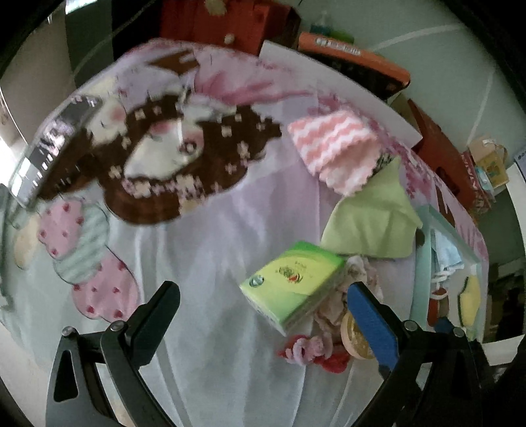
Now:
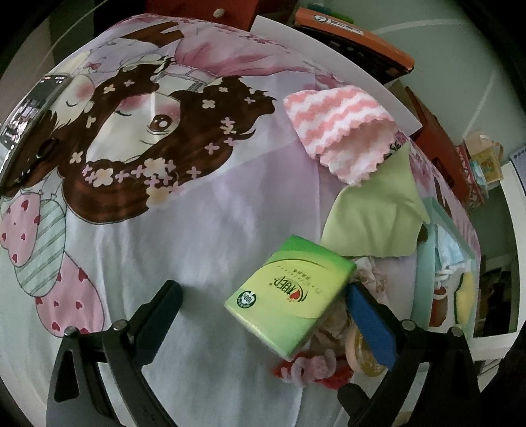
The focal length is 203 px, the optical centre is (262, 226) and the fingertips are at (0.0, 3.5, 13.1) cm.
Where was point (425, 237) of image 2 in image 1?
[423, 241]
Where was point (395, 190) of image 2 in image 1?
[387, 199]
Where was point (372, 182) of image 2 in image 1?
[366, 193]
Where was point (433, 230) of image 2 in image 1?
[429, 234]
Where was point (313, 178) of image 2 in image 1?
[314, 191]
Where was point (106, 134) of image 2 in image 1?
[141, 154]
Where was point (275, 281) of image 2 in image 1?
[280, 269]
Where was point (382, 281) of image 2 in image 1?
[374, 276]
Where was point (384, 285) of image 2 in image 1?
[377, 280]
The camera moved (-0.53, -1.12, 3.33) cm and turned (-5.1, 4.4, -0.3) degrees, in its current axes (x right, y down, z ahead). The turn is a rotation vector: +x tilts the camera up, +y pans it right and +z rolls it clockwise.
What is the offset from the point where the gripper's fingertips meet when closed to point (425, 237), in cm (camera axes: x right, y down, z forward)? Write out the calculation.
In image 1: (423, 241)
Lens distortion: too large to triangulate
Estimated depth ~ 19.4 cm
Right of the camera ~ 20.7 cm
Down from the camera ~ 1.4 cm
Offset = (right, down, depth) - fingertips = (20.7, 1.4, 19.4) - (0.0, 3.5, 13.1) = (20.7, -2.1, 6.3) cm
Would closing now pinch that exact spot? no
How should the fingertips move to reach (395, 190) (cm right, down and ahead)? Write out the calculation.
In image 1: (387, 199)
Lens distortion: too large to triangulate
Estimated depth ~ 15.1 cm
Right of the camera ~ 12.0 cm
Down from the camera ~ -3.2 cm
Offset = (right, down, depth) - fingertips = (12.0, -3.2, 15.1) - (0.0, 3.5, 13.1) = (12.0, -6.7, 2.0) cm
Would closing now pinch that exact spot? no
